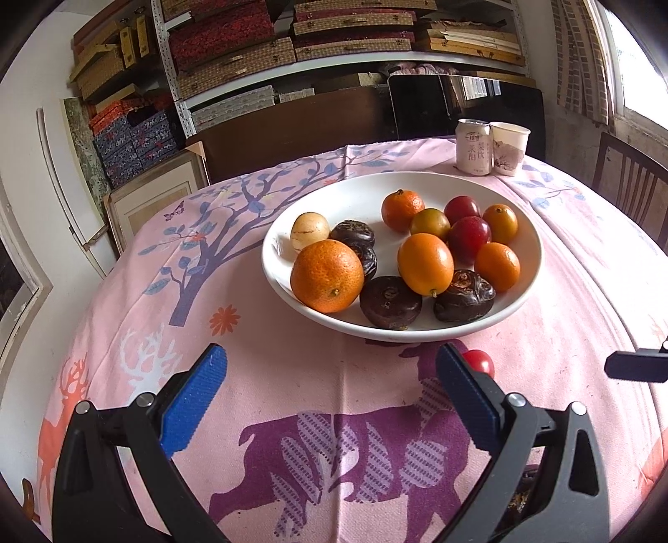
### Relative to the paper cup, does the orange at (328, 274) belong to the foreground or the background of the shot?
the foreground

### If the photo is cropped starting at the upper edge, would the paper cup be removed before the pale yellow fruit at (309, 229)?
yes

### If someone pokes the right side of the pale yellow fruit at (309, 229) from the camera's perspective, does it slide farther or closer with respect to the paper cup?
farther

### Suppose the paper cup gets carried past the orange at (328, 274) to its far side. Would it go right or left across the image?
left

